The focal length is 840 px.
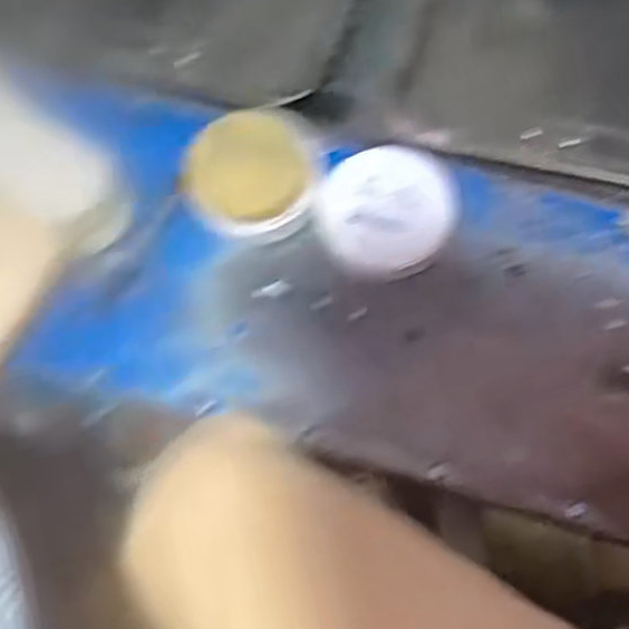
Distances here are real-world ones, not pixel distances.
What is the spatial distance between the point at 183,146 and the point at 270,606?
1.134 feet

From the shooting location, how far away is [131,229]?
65.1 centimetres

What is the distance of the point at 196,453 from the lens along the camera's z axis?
21.42 inches

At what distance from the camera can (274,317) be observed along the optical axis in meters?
0.65

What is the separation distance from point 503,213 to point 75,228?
1.070 ft

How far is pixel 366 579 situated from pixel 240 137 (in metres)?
0.34

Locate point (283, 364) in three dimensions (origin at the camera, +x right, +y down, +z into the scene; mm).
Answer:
(-23, 37, 640)

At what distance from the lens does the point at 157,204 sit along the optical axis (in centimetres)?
65.3

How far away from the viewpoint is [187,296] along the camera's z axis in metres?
0.65

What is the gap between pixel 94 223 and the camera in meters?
0.65

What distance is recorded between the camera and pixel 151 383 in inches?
25.08

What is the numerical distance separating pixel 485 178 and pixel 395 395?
0.593 feet

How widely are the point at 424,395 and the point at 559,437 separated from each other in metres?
0.10

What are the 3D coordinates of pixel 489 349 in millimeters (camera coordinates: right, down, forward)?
(132, 27, 626)

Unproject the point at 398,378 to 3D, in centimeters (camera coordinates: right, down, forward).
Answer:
(6.3, 4.8, 62.9)

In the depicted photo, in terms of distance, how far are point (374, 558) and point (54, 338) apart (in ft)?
0.95

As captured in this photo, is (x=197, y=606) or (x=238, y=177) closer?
(x=197, y=606)

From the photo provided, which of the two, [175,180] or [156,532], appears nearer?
[156,532]

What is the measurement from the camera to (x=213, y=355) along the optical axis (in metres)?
0.64

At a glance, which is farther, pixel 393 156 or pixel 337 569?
pixel 393 156

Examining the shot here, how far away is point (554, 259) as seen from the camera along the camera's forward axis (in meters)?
0.62
